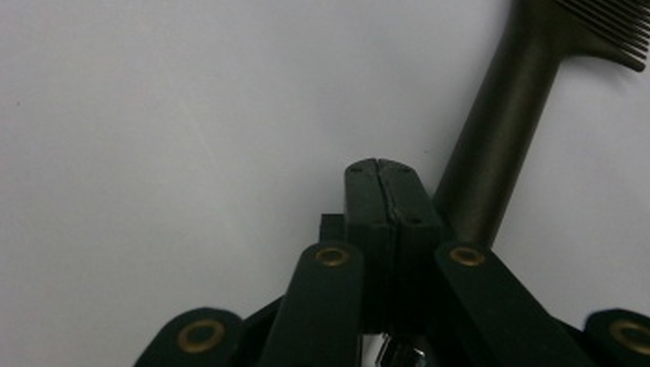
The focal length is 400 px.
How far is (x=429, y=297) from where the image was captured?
7.3 centimetres

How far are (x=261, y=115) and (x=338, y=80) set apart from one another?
0.026 meters

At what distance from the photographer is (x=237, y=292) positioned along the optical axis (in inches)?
4.41

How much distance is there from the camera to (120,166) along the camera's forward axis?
4.57 inches

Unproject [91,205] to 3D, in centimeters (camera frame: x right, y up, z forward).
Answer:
(-6.5, -0.6, 11.4)

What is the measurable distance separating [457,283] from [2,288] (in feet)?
0.385

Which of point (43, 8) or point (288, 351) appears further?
point (43, 8)

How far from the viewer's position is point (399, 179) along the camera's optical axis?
8.9cm

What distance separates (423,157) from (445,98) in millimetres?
20

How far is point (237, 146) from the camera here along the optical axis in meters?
0.118

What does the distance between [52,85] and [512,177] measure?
131mm

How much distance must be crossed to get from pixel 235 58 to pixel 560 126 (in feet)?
0.339

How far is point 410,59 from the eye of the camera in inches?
4.85

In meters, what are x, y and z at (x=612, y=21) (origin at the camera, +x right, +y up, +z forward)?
(0.082, 0.046, 0.108)

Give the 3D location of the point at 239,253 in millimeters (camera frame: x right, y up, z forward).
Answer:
(-24, -19, 113)

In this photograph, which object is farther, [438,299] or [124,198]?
[124,198]

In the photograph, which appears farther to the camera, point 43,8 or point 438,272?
point 43,8

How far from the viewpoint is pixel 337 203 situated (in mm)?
116

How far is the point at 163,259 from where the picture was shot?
113 millimetres

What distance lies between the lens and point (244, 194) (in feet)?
0.380
